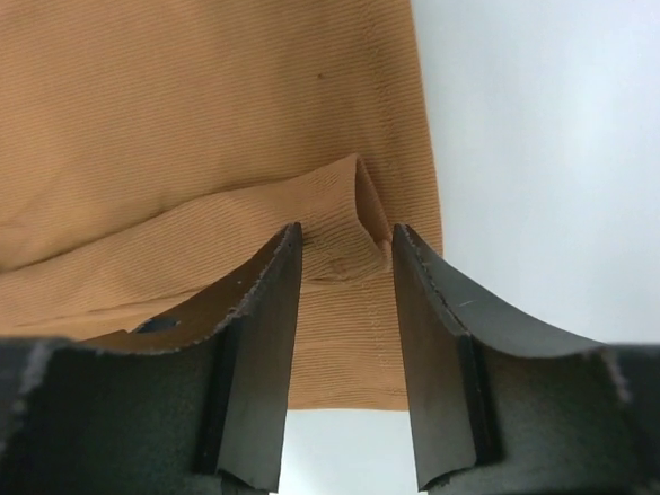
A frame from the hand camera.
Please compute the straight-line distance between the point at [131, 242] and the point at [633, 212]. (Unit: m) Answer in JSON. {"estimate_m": 0.208}
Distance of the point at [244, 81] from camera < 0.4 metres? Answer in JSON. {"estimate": true}
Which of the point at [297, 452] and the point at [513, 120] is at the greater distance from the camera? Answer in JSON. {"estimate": "point at [297, 452]"}
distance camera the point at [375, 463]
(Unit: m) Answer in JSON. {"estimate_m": 0.237}
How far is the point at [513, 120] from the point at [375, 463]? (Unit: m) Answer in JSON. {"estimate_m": 0.183}
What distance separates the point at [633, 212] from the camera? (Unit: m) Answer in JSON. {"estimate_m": 0.176}
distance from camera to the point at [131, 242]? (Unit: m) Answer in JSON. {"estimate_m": 0.191}
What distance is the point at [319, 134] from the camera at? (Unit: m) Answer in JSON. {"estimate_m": 0.172}
